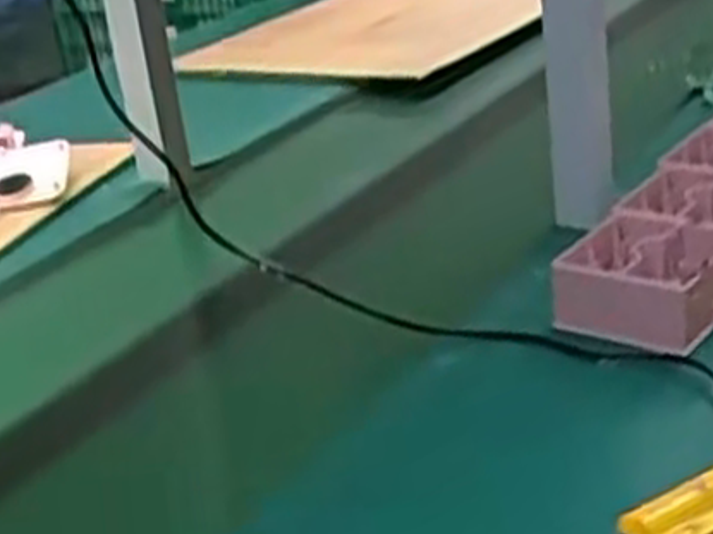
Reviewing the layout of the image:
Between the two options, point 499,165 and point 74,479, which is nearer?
point 74,479

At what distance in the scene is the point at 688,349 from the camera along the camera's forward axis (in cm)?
84.4

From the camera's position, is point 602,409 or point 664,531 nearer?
point 664,531

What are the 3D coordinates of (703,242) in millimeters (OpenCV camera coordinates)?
(243, -17, 909)

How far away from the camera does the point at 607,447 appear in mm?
839

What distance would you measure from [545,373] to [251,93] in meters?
0.75

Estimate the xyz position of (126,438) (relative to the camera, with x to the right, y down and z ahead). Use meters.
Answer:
(-0.152, 0.114, 0.875)

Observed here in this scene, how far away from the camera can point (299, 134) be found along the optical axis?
4.567ft

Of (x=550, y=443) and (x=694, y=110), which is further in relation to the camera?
(x=694, y=110)

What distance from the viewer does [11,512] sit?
83.4 centimetres

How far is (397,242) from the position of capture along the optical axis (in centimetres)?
123.0

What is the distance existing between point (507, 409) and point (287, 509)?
159 mm

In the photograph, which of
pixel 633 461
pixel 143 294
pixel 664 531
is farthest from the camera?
pixel 143 294

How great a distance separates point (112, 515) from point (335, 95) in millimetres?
734

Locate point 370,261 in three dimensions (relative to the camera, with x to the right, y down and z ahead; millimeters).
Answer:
(13, -5, 1203)

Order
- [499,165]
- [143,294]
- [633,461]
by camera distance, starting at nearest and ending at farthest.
[633,461] < [143,294] < [499,165]

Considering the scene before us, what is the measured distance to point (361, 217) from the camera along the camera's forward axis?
3.818 feet

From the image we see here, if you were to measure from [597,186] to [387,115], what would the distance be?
14.25 inches

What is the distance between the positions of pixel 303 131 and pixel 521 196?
0.24 metres

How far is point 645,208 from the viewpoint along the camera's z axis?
0.96m

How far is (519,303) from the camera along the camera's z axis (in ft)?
3.29

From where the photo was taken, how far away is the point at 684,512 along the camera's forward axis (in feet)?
2.15

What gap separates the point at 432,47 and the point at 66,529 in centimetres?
111.1
